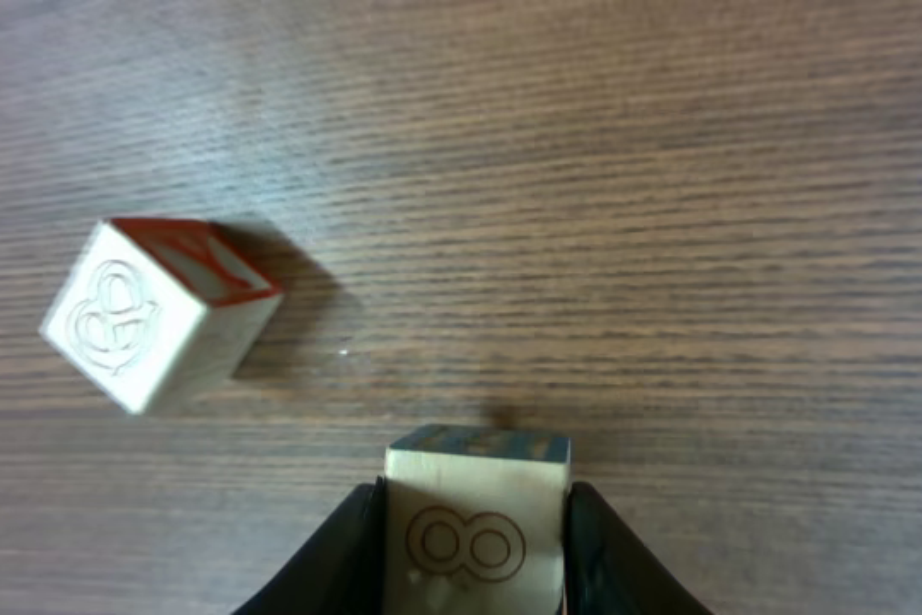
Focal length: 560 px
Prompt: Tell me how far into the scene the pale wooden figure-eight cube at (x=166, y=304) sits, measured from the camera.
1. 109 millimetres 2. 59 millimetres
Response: 1.

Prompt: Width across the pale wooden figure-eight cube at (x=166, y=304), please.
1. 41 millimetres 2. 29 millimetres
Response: 1.

